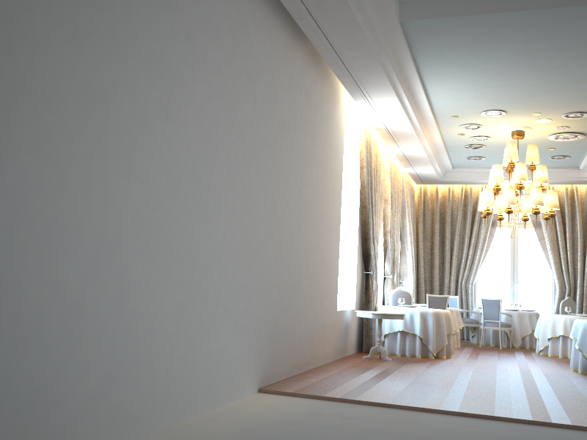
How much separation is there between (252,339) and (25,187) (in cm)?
375

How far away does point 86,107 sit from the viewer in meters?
3.93

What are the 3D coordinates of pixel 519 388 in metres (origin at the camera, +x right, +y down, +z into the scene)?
(2.81, 2.10, 8.31)

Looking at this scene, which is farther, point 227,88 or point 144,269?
point 227,88

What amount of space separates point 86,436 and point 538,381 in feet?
22.8

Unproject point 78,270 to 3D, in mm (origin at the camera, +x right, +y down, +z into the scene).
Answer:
(-1306, 308, 3905)

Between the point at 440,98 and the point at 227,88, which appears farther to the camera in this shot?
the point at 440,98

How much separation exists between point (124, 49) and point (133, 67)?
0.15m

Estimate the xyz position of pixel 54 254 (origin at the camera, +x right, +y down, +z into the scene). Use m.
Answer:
(-1.37, 0.20, 3.68)

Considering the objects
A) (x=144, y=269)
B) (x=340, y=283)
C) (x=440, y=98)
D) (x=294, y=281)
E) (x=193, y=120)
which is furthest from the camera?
(x=340, y=283)

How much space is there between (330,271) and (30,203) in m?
6.76

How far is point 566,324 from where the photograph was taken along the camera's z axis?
13.3 m

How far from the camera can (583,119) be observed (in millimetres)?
11697

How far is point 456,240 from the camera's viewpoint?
57.0ft

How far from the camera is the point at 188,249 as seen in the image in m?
5.31

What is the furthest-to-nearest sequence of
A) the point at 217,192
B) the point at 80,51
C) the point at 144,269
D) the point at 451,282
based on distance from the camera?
the point at 451,282 > the point at 217,192 > the point at 144,269 > the point at 80,51

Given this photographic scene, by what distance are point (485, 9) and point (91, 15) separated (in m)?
5.07

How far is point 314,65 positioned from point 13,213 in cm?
611

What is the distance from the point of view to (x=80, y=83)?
3879 mm

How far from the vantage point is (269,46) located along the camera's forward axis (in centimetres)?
708

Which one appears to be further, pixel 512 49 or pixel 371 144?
pixel 371 144

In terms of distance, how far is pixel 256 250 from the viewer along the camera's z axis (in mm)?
6809

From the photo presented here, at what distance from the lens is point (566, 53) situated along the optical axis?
862 cm
